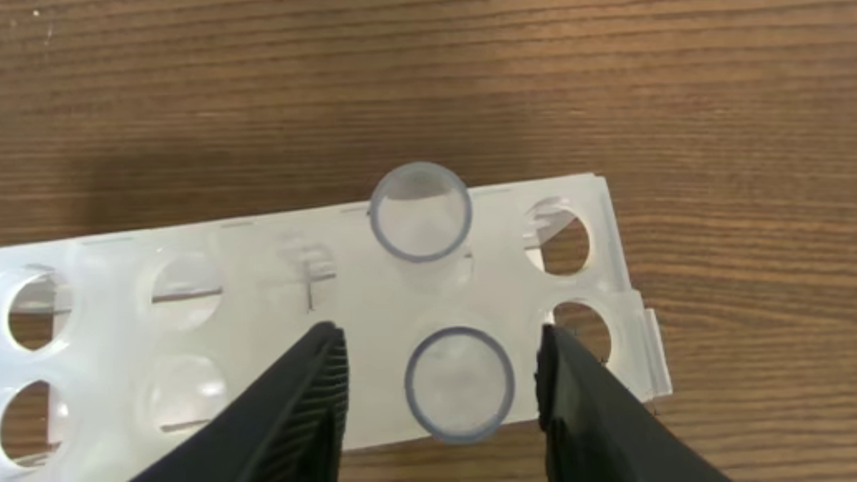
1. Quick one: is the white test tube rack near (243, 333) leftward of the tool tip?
Yes.
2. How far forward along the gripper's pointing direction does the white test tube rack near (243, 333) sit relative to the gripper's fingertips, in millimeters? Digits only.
18
